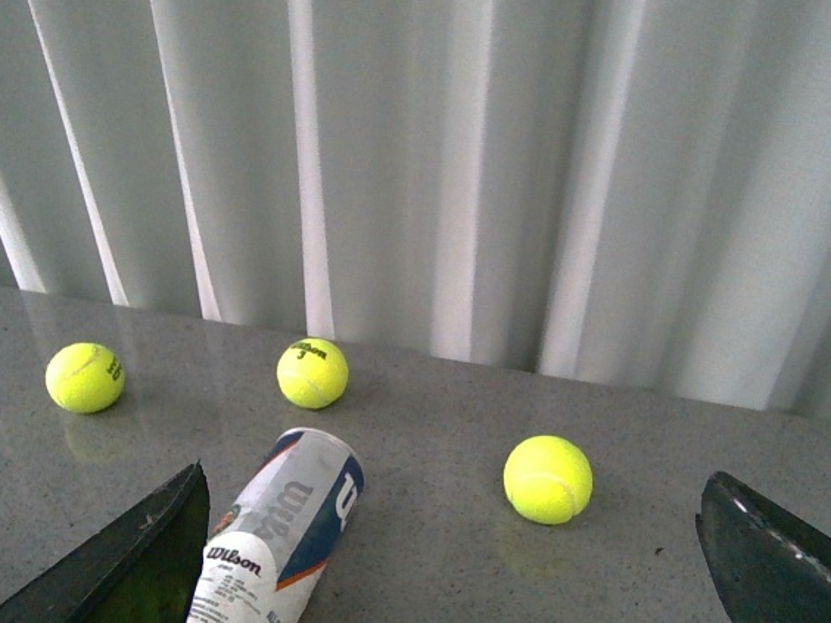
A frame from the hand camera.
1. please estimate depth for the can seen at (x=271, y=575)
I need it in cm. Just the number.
33.7
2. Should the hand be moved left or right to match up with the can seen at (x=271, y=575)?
left
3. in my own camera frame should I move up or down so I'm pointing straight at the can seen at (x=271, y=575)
down
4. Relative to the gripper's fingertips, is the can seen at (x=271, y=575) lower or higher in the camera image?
lower
